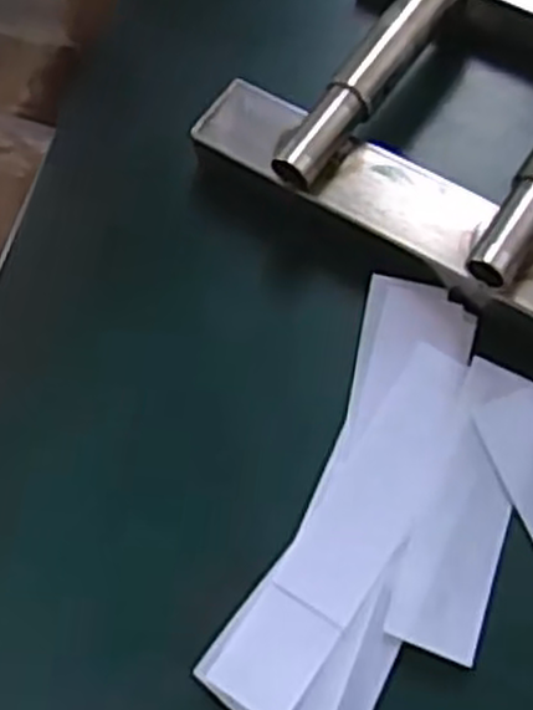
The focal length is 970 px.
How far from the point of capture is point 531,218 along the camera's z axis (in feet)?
1.24

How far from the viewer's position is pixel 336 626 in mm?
352

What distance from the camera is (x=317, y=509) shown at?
37.2 cm

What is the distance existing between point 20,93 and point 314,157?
2.509 feet

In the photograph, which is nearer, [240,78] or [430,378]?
[430,378]

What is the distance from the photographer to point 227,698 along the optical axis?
348 millimetres

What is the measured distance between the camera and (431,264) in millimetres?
395

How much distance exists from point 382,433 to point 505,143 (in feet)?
0.49

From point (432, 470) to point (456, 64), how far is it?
0.711 ft

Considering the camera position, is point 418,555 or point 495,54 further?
point 495,54

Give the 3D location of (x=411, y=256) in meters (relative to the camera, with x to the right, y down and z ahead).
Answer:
(0.060, -0.041, 0.397)

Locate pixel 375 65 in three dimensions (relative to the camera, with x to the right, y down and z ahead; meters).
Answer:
(0.049, -0.128, 0.418)

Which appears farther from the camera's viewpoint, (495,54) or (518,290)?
(495,54)

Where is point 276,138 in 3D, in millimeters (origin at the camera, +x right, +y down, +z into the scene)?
(4, -95, 419)

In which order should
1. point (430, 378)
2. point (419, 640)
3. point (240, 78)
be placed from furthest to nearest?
point (240, 78) > point (430, 378) > point (419, 640)

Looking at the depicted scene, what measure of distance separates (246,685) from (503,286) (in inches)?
6.89

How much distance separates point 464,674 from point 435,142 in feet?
0.77

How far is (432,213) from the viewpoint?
1.302 feet

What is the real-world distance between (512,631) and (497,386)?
9.1cm

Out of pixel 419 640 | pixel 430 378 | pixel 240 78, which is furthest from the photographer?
pixel 240 78

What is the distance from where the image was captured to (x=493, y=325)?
40.1 centimetres

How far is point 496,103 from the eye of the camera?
1.470 ft

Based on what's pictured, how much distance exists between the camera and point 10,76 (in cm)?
106.7
